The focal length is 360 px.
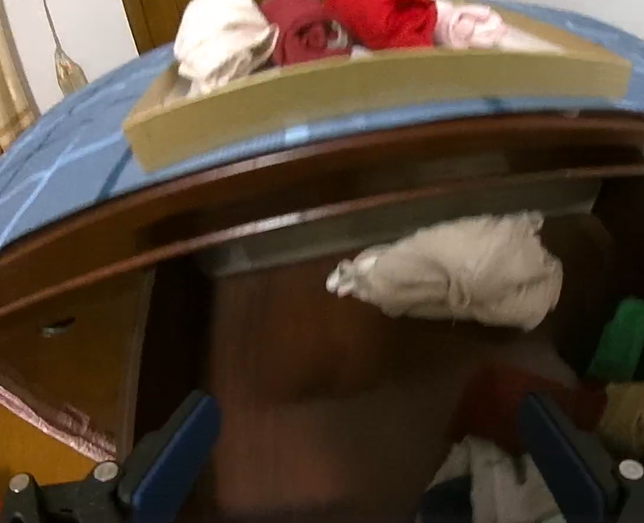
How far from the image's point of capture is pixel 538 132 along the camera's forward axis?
0.524 feet

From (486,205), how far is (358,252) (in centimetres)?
11.8

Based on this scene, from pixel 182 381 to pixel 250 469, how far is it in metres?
0.073

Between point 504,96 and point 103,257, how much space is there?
255mm

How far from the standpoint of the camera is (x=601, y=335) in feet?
0.636

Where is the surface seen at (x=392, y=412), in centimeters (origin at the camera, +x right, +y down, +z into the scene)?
(4.4, 9.7, 21.5)

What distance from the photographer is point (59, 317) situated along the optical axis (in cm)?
28.7

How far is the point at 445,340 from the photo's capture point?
9.51 inches

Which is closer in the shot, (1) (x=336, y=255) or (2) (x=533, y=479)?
(2) (x=533, y=479)

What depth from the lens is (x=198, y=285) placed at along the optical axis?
0.293m

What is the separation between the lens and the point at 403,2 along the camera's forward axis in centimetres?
19.2

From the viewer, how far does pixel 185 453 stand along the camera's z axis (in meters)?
0.082

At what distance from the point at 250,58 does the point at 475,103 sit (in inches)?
6.11

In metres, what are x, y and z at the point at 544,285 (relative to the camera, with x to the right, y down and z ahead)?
(0.157, 0.015, 0.219)

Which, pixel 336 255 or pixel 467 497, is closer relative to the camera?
pixel 467 497

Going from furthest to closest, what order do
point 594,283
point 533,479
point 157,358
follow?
point 594,283, point 157,358, point 533,479

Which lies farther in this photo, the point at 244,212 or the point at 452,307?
the point at 452,307

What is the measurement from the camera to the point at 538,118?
15.9cm

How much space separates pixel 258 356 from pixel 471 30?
0.298 m

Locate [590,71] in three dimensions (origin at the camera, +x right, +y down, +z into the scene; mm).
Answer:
(156, -122, 151)

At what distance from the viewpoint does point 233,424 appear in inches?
8.91

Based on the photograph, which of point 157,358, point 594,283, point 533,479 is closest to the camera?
point 533,479

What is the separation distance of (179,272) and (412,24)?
0.795 ft
